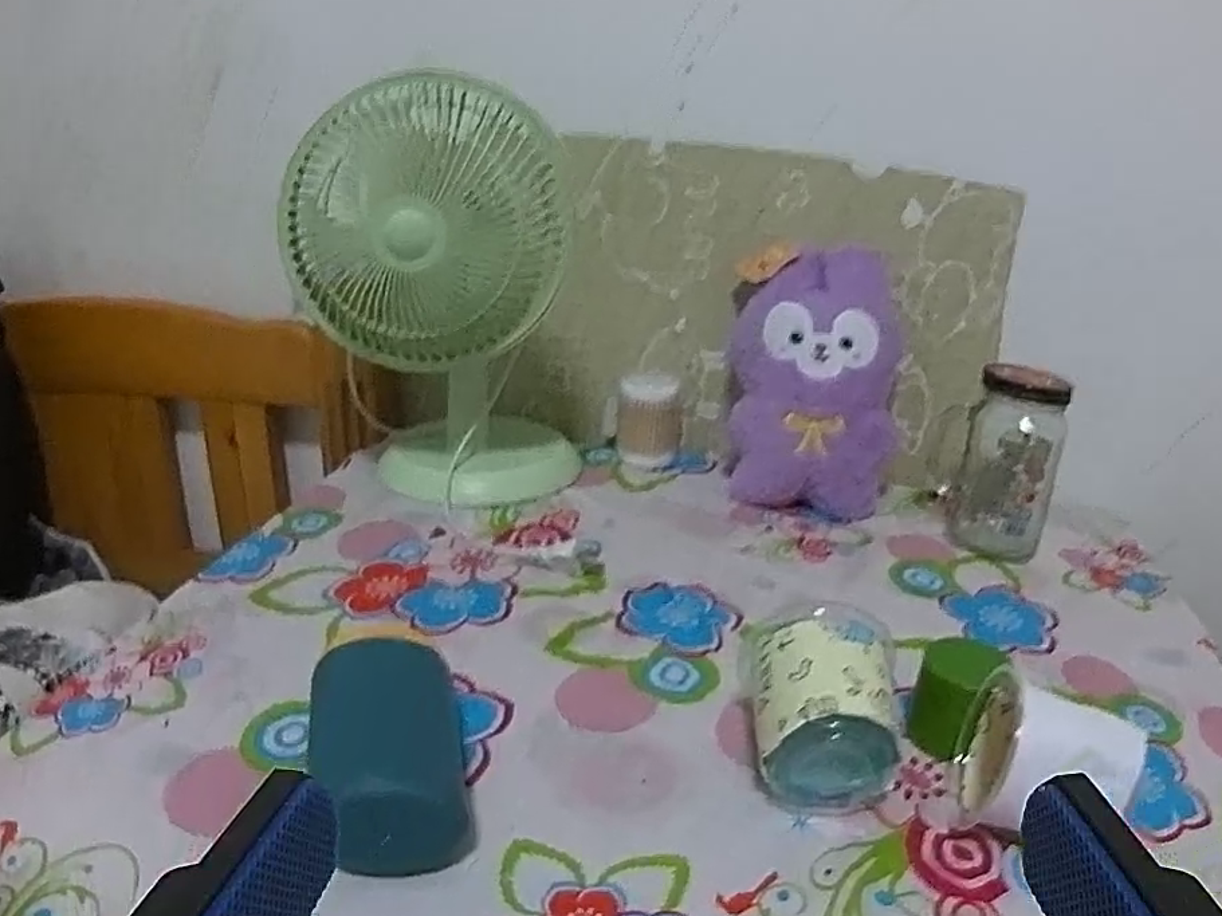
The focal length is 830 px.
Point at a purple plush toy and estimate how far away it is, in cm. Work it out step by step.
Location: (814, 342)
Opposite edges: (741, 383), (892, 383)
Size in pixels = 892 - 741 = 151 px
True size ≈ 12.3 cm
Depth = focal length * true size / size in pixels = 830 * 12.3 / 151 = 67.6 cm
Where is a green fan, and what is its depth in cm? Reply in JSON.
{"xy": [427, 228], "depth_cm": 50.0}
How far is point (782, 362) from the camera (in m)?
0.639
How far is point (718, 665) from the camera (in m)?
0.462
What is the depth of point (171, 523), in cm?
86.6
